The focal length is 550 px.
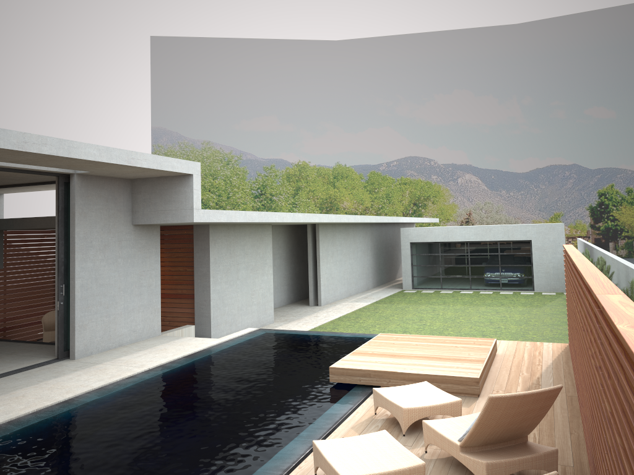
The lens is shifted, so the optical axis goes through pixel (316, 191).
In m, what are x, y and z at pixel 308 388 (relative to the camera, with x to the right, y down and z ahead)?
(-0.11, 2.67, 7.41)

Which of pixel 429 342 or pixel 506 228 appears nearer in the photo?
pixel 429 342

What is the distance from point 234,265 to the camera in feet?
47.6

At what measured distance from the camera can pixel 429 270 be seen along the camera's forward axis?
24430 mm

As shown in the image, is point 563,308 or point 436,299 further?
point 436,299

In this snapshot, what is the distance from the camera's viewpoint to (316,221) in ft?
52.3

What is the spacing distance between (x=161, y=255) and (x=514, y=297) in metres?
13.7

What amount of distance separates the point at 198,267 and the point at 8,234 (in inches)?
204

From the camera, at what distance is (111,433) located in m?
5.94

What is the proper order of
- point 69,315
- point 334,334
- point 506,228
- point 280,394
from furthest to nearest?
point 506,228
point 334,334
point 69,315
point 280,394

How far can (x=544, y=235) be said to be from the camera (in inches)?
887

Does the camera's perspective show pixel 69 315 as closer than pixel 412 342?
No

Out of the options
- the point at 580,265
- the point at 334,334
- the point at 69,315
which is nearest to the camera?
the point at 580,265

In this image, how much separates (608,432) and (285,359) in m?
6.93

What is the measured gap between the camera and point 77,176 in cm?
978

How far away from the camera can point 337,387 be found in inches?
292

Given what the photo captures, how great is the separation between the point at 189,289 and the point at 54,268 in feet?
14.7

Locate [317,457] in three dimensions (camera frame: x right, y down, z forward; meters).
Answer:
(0.00, 2.27, 4.67)

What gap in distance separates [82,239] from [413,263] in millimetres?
17362

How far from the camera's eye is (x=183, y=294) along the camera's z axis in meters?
14.8

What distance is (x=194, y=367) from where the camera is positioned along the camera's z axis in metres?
8.75

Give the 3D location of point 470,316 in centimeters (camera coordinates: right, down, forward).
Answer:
(464, 380, 1657)

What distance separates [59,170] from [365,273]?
17.1 m
